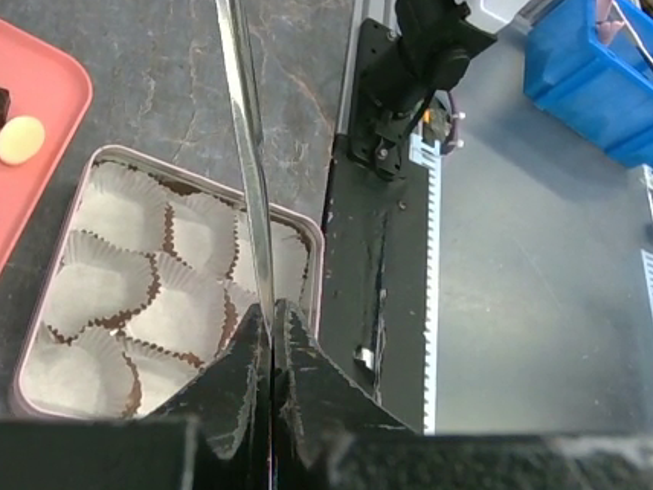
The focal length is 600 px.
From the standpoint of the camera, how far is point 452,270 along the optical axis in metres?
0.607

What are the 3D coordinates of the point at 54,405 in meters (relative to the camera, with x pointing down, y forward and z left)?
(0.098, 0.351, 0.166)

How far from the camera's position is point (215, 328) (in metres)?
0.415

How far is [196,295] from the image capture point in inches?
16.35

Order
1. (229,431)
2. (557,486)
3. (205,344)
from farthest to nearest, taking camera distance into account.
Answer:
(205,344)
(229,431)
(557,486)

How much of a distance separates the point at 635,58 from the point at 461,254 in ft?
1.471

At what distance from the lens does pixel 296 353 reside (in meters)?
0.108

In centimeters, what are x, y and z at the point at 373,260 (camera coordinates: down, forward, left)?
(1.4, 55.4, -4.2)

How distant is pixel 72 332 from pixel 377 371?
0.832ft

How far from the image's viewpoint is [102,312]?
37.5cm

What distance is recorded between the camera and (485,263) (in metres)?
0.641

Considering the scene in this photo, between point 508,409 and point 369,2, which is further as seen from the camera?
point 369,2

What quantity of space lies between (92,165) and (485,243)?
41.9 cm

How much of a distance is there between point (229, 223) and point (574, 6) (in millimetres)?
593

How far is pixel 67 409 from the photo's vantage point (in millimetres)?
352

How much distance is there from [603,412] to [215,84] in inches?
20.43

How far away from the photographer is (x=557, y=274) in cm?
70.0

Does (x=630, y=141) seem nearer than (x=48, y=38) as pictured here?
No

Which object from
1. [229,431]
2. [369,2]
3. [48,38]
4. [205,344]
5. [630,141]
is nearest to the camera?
[229,431]

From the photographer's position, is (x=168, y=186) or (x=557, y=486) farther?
(x=168, y=186)

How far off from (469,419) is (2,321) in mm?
393

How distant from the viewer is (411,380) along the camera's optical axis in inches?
20.64

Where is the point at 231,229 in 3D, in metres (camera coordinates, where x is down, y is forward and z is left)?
(-0.011, 0.447, 0.072)
